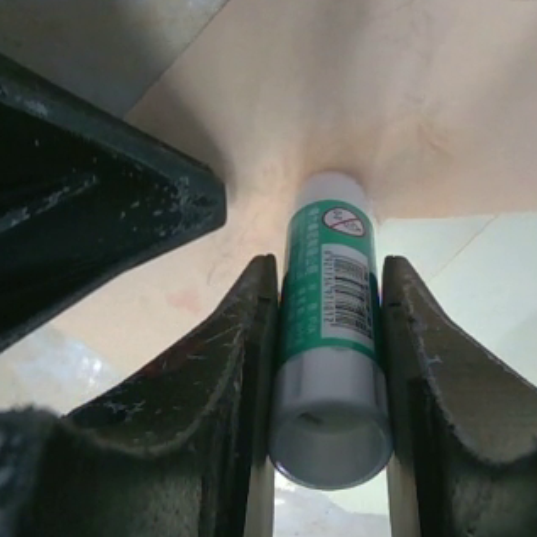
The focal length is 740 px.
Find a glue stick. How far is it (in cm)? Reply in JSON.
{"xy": [327, 405], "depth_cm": 8.5}
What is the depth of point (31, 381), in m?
0.214
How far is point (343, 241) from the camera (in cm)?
14.4
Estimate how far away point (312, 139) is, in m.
0.171
